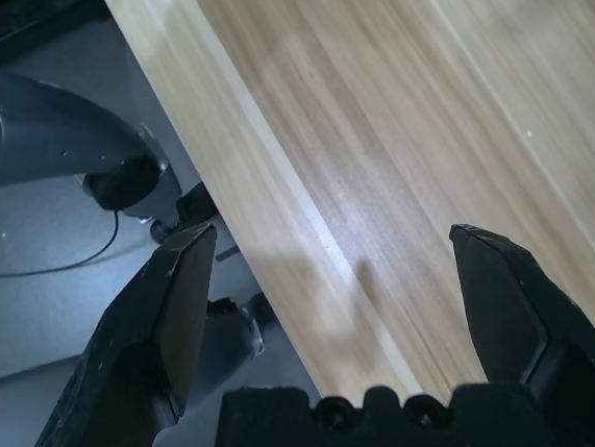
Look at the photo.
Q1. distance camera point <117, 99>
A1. Point <117, 99> has a depth from the camera of 0.876 metres.

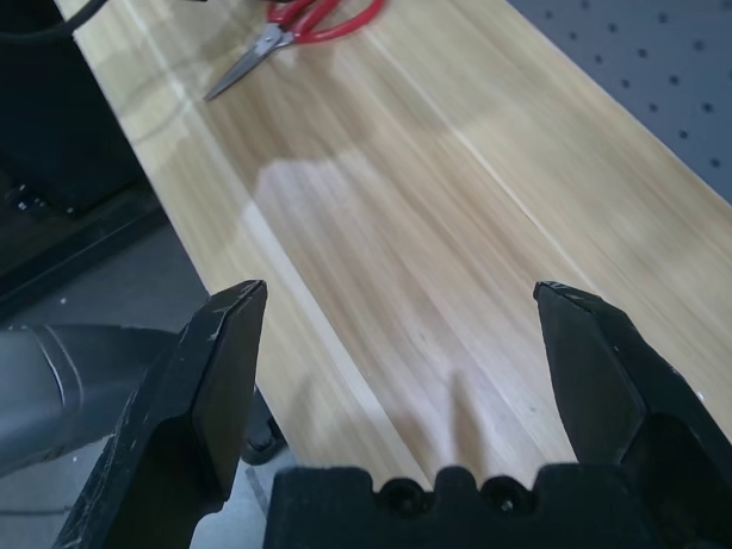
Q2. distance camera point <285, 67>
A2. Point <285, 67> has a depth from the camera of 0.347 metres.

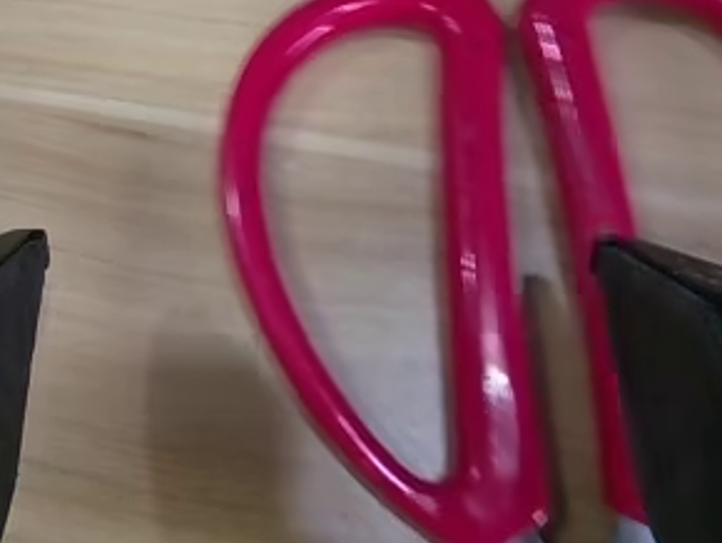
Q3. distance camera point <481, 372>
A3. Point <481, 372> has a depth from the camera of 0.140 metres.

